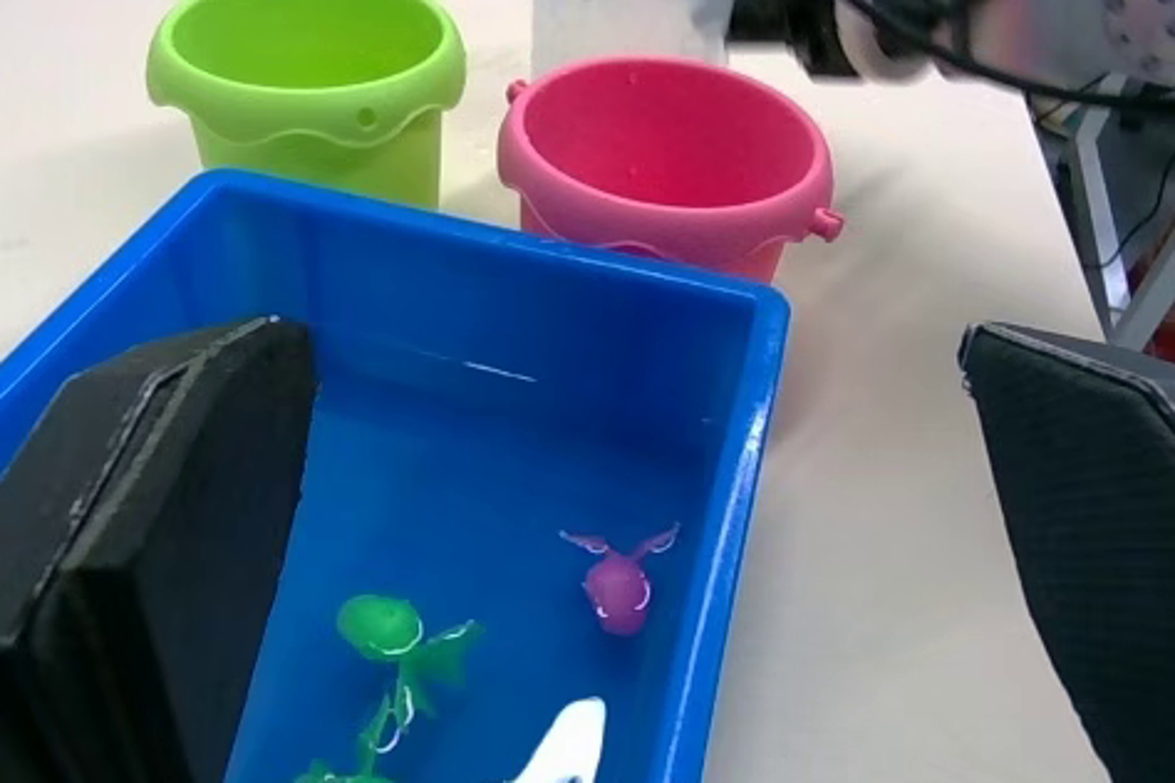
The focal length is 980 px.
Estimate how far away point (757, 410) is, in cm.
25.6
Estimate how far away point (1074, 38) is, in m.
0.358
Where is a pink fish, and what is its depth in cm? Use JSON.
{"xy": [616, 586], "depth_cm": 28.1}
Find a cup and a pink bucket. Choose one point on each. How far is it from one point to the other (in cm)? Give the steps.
Cup: at (345, 43), depth ≈ 41.8 cm
Pink bucket: at (670, 159), depth ≈ 38.5 cm
Gap in the image plane ≈ 14.8 cm
Depth gap = 41.8 - 38.5 = 3.3 cm
Straight-line distance = √(gap in the image plane² + depth gap²) = √(14.8² + 3.3²) = 15.2 cm
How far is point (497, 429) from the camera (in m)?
0.336
